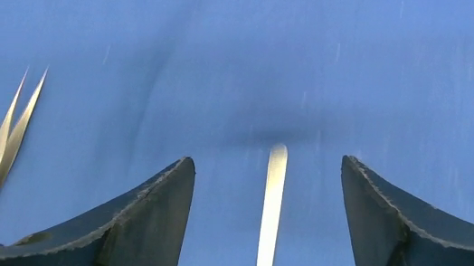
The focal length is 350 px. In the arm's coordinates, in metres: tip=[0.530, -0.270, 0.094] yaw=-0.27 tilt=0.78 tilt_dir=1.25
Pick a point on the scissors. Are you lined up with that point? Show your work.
Scissors: pixel (7, 141)
Where the gripper would land if it went straight down: (266, 136)
Gap right in the image ≈ -0.155 m
Gap up in the image ≈ -0.003 m
Image right, in the arm's axes = (cos(yaw), sin(yaw)) = (cos(-0.27), sin(-0.27)) = (0.964, -0.267)
Image up, in the arm's axes = (-sin(yaw), cos(yaw)) = (0.267, 0.964)
Move = gap right * image right + gap up * image up = -0.155 * (0.964, -0.267) + (-0.003) * (0.267, 0.964) = (-0.150, 0.038) m
New position = tip + move = (0.530, -0.270) + (-0.150, 0.038) = (0.380, -0.232) m
Length of the move = sqrt((-0.150)^2 + 0.038^2) = 0.155 m
Lined up (within 0.02 m)? 0.155 >= 0.02, so no
